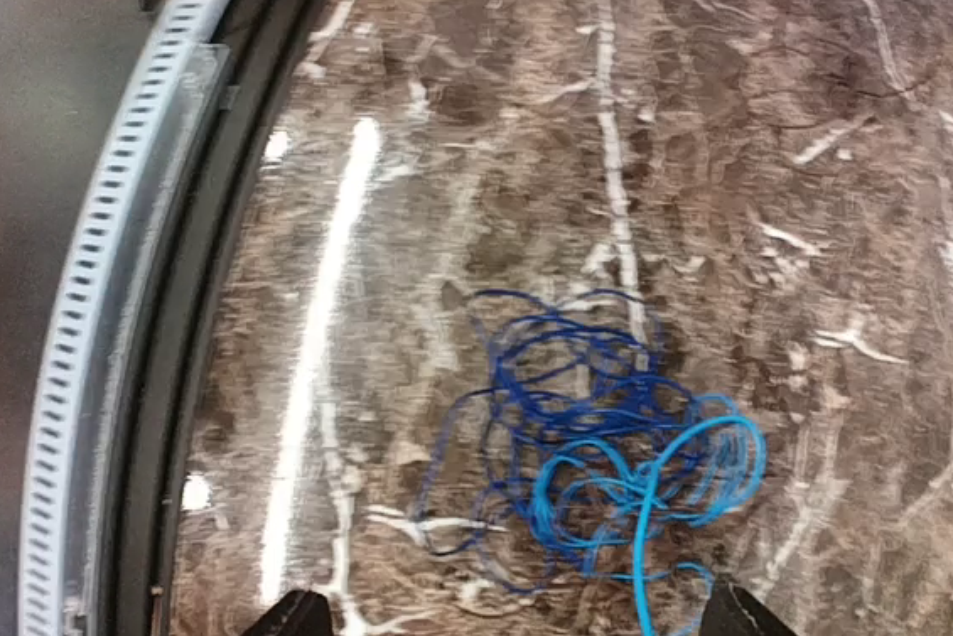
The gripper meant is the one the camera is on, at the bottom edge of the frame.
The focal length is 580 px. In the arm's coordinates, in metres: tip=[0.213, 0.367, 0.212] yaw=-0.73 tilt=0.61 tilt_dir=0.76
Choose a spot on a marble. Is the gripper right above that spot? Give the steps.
Marble: at (786, 134)
Going straight down, the gripper lands at: (494, 491)
Offset right in the image ≈ 0.184 m
Offset up in the image ≈ 0.211 m
Image right, in the arm's axes = (cos(yaw), sin(yaw)) = (cos(-0.73), sin(-0.73)) = (0.745, -0.667)
Image up, in the arm's axes = (-sin(yaw), cos(yaw)) = (0.667, 0.745)
Move = offset right × image right + offset up × image up = 0.184 × (0.745, -0.667) + 0.211 × (0.667, 0.745) = (0.278, 0.034) m
New position = tip + move = (0.213, 0.367) + (0.278, 0.034) = (0.491, 0.401) m
Length of the move = √(0.278² + 0.034²) = 0.280 m
Lined up (within 0.02 m)? 0.280 ≥ 0.02, so no
